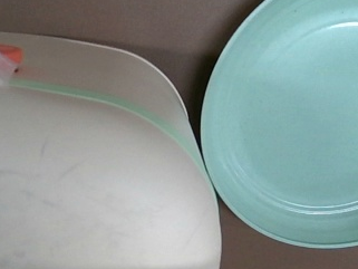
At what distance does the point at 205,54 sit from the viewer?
300 mm

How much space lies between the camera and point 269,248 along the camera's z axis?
1.175ft

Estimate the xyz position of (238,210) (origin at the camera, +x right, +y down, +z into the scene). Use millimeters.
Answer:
(44, 56, 316)

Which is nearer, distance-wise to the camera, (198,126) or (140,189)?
(140,189)

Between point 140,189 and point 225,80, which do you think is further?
point 225,80

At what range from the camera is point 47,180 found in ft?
0.417

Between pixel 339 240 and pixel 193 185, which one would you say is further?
pixel 339 240

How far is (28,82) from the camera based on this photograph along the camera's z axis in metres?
0.145

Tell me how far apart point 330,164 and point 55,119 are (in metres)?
0.245

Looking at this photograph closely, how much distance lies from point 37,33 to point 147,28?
0.074m

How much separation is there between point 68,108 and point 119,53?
0.142 meters

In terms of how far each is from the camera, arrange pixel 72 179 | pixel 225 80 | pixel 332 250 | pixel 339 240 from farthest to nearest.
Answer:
pixel 332 250
pixel 339 240
pixel 225 80
pixel 72 179

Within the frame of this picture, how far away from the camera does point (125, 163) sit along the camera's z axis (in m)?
0.132

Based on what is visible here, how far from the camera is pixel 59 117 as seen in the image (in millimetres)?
133

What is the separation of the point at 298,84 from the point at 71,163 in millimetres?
212

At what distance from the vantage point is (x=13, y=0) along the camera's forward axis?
0.923 feet

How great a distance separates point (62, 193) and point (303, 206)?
0.246 meters

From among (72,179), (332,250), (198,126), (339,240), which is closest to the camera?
(72,179)

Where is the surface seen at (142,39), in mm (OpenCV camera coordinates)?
(-25, -63, 295)

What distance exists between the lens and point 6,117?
13.0 cm

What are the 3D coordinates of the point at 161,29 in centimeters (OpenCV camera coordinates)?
(-1.3, -6.8, 29.3)

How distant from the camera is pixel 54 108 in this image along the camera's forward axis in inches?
5.31
